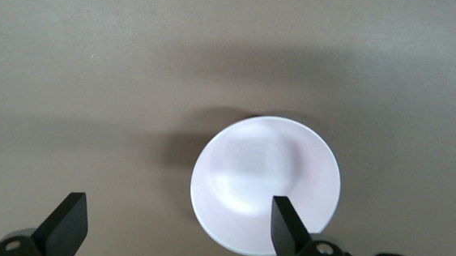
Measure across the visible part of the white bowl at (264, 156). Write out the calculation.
Real span ~ 12.1 cm
Edges: (197, 219), (330, 150)
Span in the image = sqrt((330 - 197)**2 + (219 - 150)**2) = 150 px
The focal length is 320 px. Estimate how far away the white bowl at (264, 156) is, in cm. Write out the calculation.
Depth = focal length * real span / span in the image = 320 * 12.1 / 150 = 25.8 cm
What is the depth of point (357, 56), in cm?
27.1
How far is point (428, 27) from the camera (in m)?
0.268
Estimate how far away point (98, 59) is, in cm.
27.0
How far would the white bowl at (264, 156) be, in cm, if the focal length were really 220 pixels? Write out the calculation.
Depth = focal length * real span / span in the image = 220 * 12.1 / 150 = 17.7 cm
